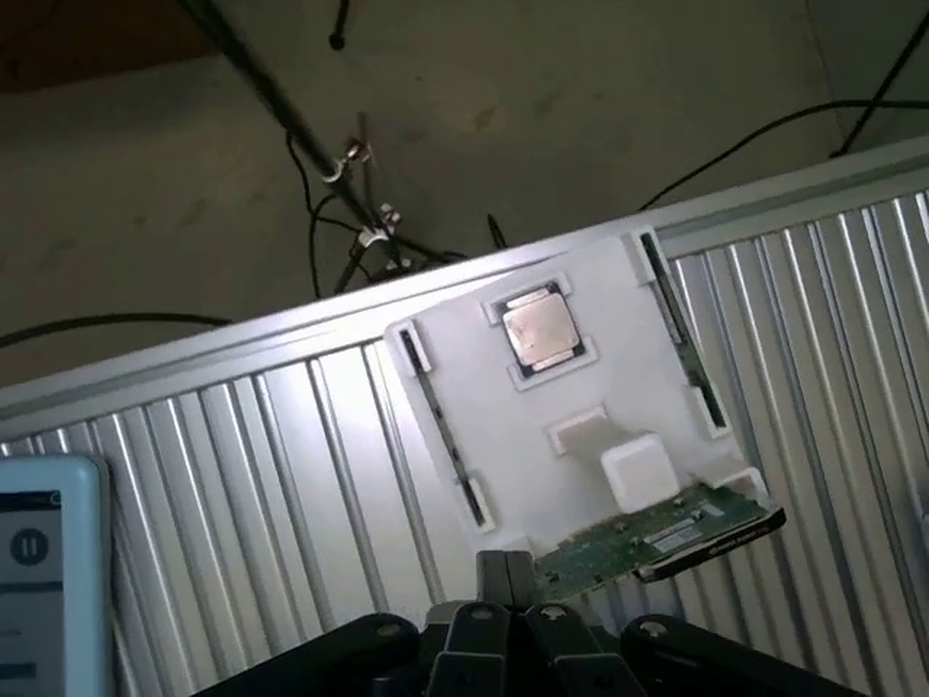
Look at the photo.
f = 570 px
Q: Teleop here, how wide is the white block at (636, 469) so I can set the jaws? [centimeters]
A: about 3 centimeters
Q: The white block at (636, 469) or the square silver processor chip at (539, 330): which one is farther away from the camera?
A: the square silver processor chip
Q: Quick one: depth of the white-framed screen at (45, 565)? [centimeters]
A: about 36 centimeters
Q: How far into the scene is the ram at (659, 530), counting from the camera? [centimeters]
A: about 34 centimeters
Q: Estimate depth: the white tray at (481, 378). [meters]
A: about 0.39 meters
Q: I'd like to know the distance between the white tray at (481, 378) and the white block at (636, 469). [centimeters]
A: about 16 centimeters
